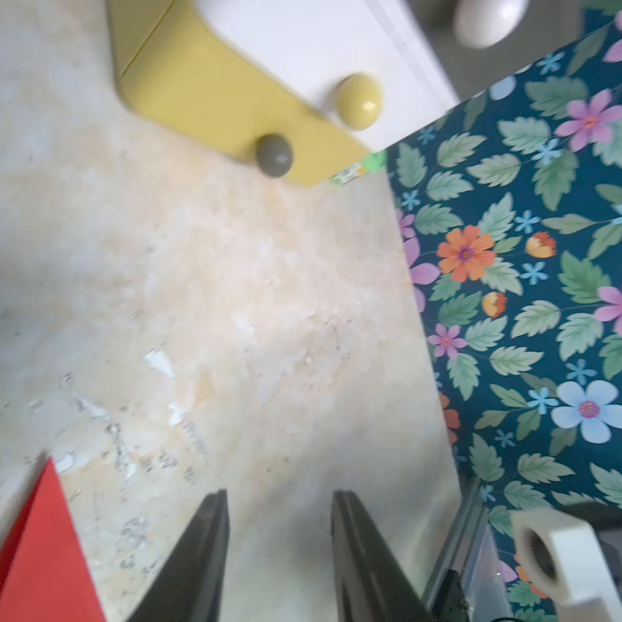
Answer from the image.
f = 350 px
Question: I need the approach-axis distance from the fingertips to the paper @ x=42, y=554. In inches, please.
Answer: 0.8

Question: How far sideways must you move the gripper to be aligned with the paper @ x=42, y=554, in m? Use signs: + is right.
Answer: -0.100

